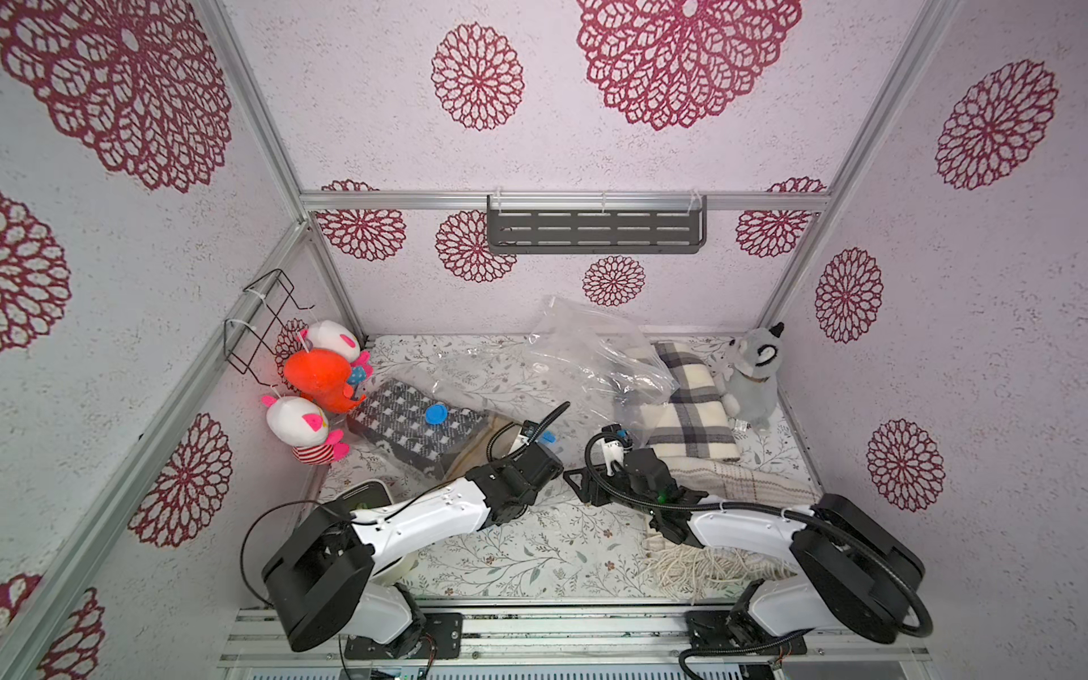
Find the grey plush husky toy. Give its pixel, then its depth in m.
(742, 390), 0.987 m
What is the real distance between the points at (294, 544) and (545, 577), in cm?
50.8
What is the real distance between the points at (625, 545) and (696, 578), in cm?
14.3
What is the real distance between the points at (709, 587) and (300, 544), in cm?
72.0
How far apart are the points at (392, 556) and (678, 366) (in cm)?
86.0
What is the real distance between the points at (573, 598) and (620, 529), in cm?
16.6
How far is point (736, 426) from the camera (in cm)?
103.9
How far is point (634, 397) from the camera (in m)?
1.05
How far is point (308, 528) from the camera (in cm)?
44.9
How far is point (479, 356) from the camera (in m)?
1.19
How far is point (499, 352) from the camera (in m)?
1.18
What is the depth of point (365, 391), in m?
1.12
